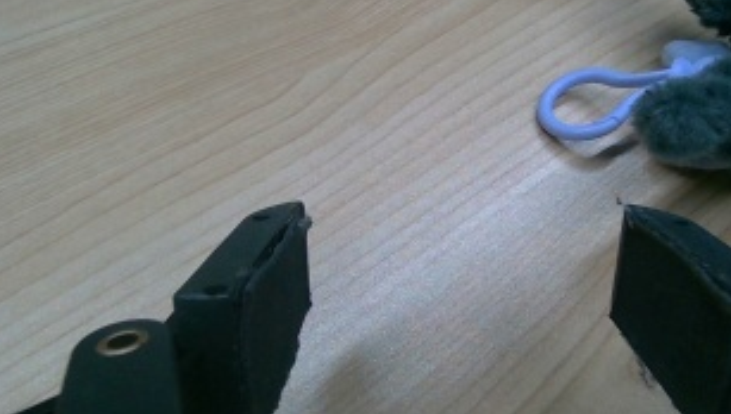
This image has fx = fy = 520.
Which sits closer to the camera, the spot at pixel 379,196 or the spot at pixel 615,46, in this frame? the spot at pixel 379,196
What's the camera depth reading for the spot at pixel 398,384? 0.115 meters
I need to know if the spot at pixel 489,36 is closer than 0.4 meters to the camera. yes
